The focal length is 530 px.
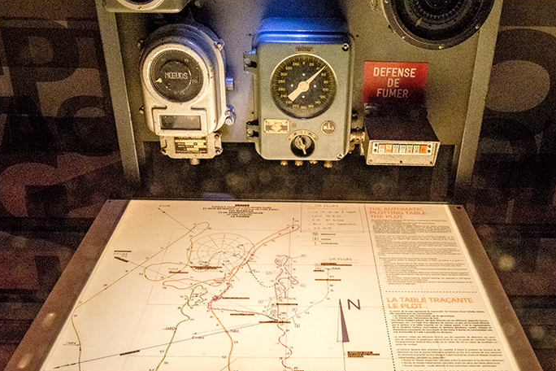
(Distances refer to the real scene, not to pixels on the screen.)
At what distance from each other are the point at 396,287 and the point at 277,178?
655 millimetres

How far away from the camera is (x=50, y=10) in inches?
85.0

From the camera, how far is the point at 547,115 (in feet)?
7.34

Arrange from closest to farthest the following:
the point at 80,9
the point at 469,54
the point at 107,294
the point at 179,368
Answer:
the point at 179,368 < the point at 107,294 < the point at 469,54 < the point at 80,9

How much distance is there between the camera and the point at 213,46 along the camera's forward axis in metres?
1.57

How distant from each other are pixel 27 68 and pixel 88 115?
0.29m

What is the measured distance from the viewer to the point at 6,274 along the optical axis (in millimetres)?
2364

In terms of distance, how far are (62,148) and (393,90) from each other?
1.53m

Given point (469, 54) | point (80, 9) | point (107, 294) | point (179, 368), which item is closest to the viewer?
point (179, 368)

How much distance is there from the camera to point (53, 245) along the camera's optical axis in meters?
2.46

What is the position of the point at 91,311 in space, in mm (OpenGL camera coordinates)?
(-467, -316, -1340)

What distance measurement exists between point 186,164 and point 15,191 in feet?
3.53

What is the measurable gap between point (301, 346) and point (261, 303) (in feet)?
0.58

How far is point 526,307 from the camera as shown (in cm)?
217

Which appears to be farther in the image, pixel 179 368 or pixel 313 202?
pixel 313 202

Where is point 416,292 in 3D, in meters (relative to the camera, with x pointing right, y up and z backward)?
(0.37, -0.28, -1.37)

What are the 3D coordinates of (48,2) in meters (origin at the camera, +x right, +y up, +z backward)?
(-0.90, 0.71, -2.15)

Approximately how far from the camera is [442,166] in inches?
71.4

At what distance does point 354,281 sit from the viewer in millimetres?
1412

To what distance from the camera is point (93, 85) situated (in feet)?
7.51

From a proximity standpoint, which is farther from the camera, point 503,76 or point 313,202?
point 503,76

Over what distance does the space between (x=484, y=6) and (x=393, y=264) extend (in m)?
0.77

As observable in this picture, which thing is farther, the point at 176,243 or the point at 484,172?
the point at 484,172
